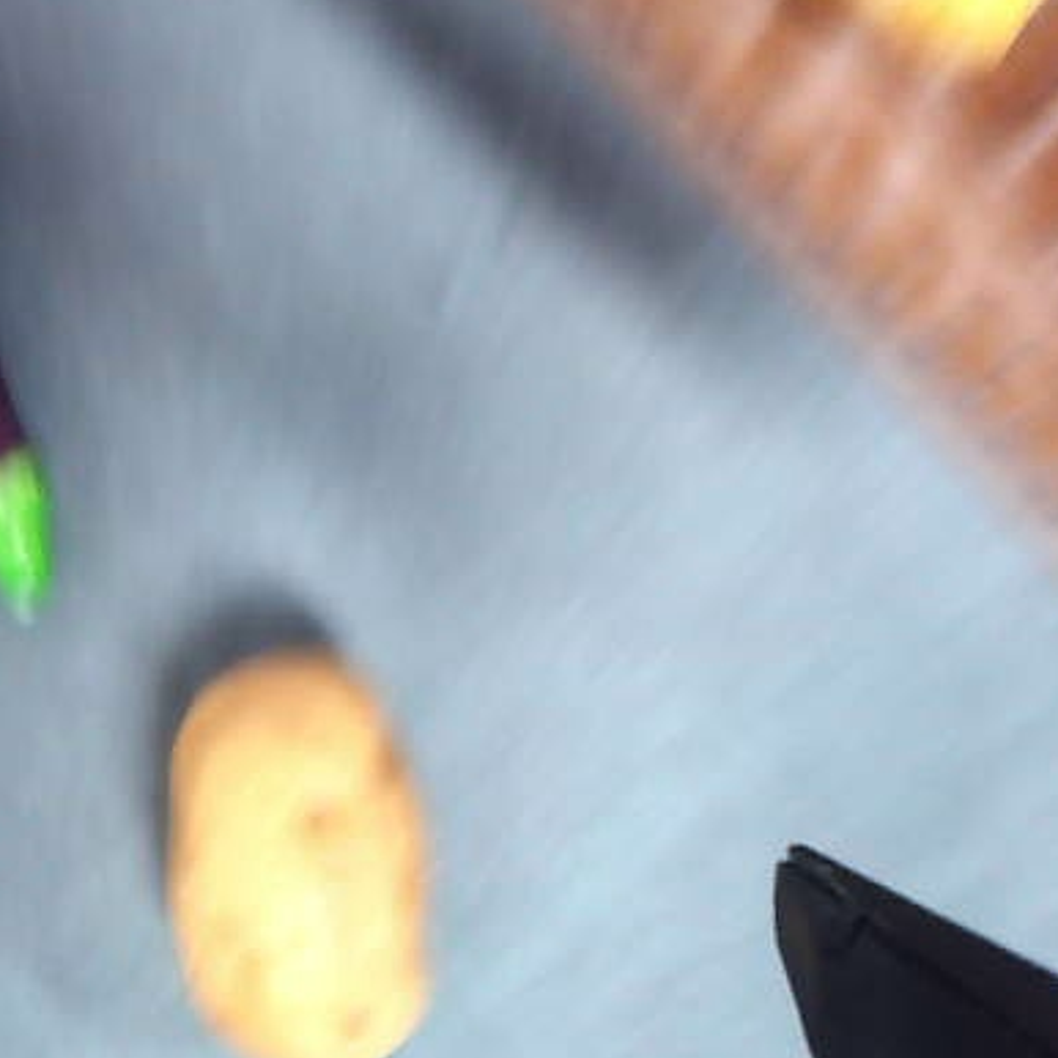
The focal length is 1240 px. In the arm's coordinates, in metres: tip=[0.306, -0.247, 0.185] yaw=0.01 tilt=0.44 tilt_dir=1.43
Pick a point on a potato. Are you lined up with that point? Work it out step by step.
Potato: at (297, 875)
Going straight down, the gripper lands at: (330, 820)
Gap right in the image: about -0.007 m
Gap up in the image: about -0.011 m
Image right, in the arm's axes = (cos(yaw), sin(yaw)) = (cos(0.01), sin(0.01)) = (1.000, 0.010)
Image up, in the arm's axes = (-sin(yaw), cos(yaw)) = (-0.010, 1.000)
Move = gap right * image right + gap up * image up = -0.007 * (1.000, 0.010) + (-0.011) * (-0.010, 1.000) = (-0.007, -0.011) m
Target = tip + move = (0.306, -0.247) + (-0.007, -0.011) = (0.299, -0.258) m
Distance to move = sqrt((-0.007)^2 + (-0.011)^2) = 0.013 m
Lined up (within 0.02 m)? 0.013 < 0.02, so yes
